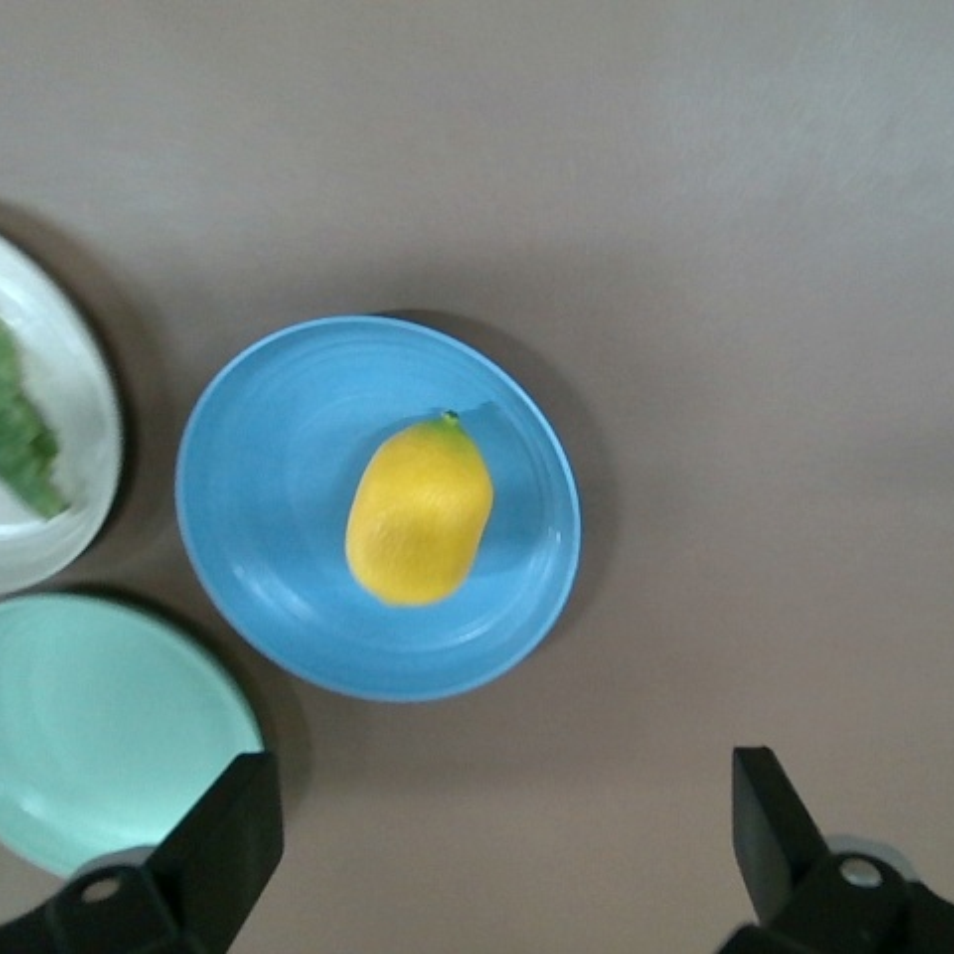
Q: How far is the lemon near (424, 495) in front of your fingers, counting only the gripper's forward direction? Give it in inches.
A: Approx. 6.5in
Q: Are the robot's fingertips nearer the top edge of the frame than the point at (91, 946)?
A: Yes
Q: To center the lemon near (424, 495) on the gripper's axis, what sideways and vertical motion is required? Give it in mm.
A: Left by 44mm / up by 34mm
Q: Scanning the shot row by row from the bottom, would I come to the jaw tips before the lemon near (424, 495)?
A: Yes
